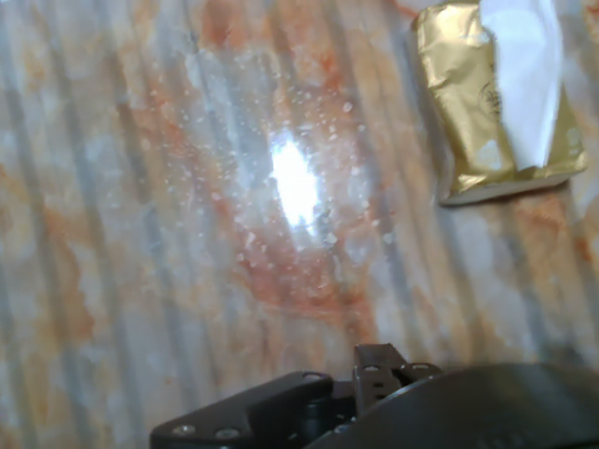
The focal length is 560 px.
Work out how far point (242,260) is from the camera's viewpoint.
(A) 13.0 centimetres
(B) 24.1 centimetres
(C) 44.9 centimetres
C
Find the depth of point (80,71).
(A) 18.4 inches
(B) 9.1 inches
A
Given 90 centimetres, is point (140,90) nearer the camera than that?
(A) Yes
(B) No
A
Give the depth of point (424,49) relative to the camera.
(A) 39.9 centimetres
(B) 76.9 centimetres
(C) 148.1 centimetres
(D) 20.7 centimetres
A
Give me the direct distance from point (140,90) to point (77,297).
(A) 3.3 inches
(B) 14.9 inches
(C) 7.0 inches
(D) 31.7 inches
C
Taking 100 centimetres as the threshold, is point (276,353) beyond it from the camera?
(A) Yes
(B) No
B
